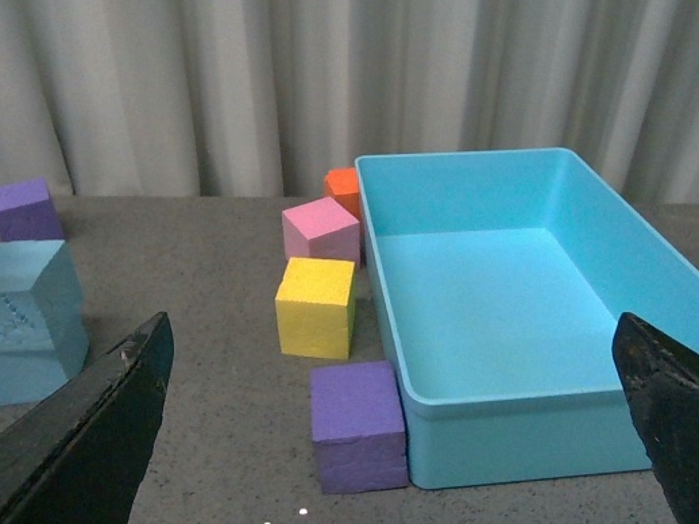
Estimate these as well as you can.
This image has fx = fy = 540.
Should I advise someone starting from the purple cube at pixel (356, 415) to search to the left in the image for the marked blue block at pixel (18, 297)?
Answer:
yes
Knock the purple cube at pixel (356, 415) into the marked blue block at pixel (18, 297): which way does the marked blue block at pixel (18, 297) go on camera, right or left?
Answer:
left
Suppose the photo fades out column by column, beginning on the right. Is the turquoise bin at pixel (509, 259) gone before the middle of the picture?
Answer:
yes
